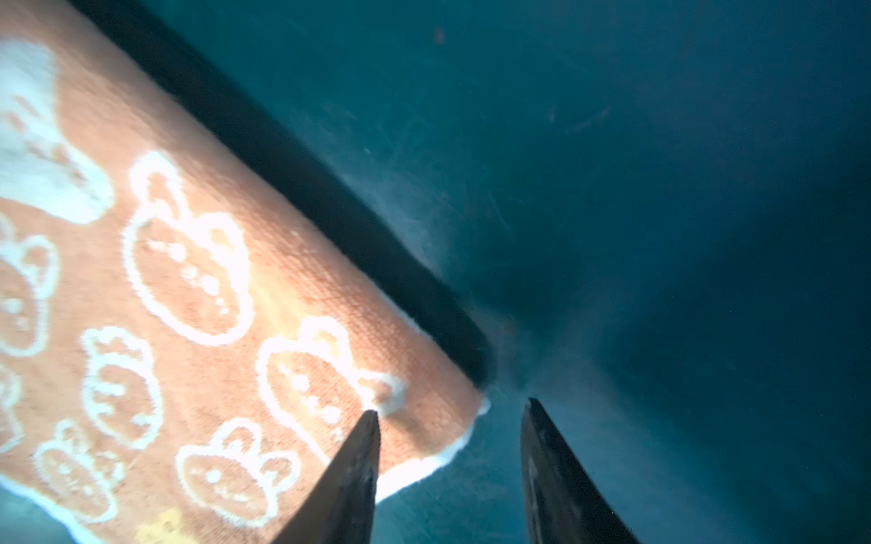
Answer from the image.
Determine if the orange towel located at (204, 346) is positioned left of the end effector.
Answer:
yes
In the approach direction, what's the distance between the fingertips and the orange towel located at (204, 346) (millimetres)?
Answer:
24 millimetres
